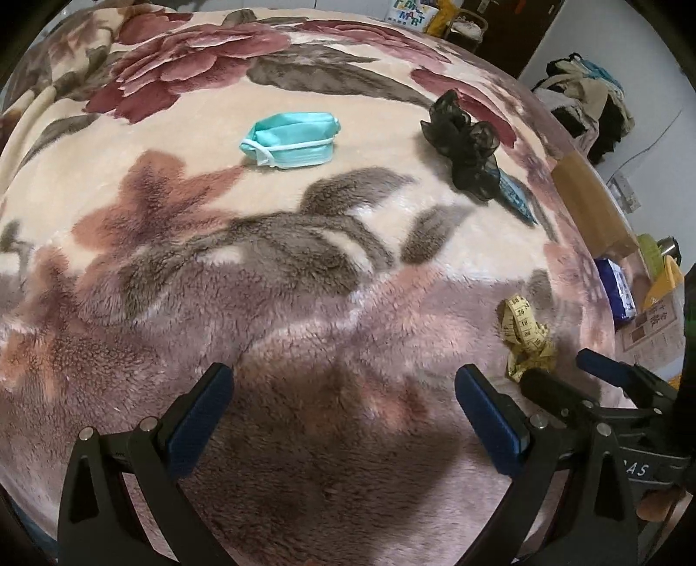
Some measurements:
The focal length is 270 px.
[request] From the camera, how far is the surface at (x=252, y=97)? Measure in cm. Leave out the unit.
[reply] 25.7
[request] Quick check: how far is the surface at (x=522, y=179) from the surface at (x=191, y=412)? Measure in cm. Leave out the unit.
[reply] 37.8
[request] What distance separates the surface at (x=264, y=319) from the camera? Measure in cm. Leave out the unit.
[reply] 14.3
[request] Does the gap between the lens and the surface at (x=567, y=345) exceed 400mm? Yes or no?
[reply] no
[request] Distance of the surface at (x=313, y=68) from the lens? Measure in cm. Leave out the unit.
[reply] 29.7
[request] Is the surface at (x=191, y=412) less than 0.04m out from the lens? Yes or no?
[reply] no
